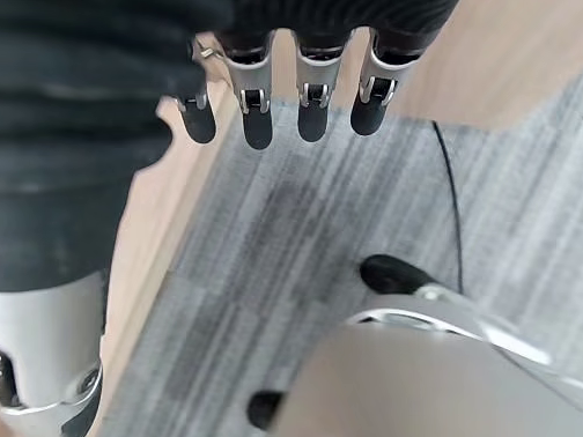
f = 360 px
### Say which is nearer to the lens: the spot at 167,195 or the spot at 258,36.
The spot at 258,36

### Which one's further back, the spot at 375,398 or the spot at 470,247?
The spot at 470,247

### Find the depth of the spot at 285,283.
~64.0 centimeters

### What distance is the spot at 450,241 from the camera at?
~62.4 centimeters

